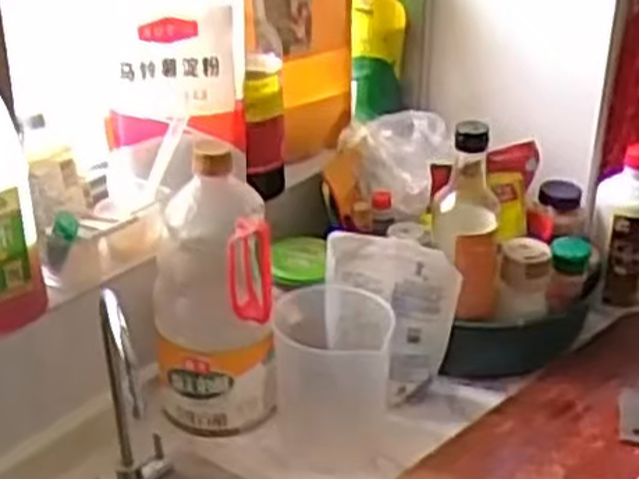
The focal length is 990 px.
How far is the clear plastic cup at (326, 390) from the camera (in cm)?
92.5
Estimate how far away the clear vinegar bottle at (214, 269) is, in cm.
88.0
